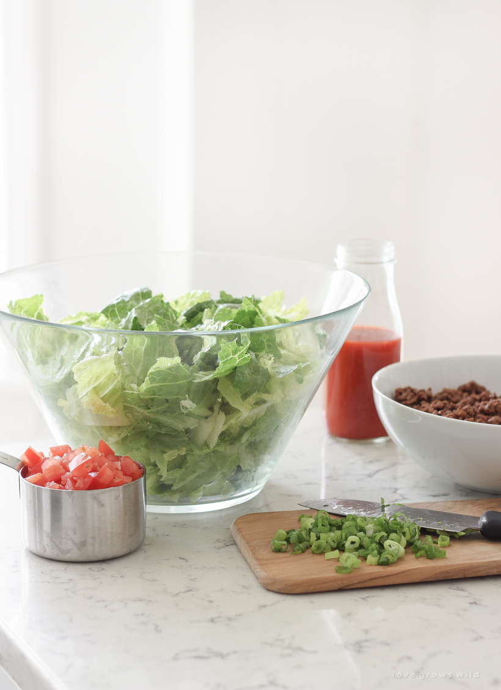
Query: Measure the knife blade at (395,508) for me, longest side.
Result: Around 123 millimeters
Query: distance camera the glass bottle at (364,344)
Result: Around 917 millimeters
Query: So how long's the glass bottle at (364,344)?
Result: Around 170 millimeters
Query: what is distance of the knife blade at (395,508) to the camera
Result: Around 754 millimeters
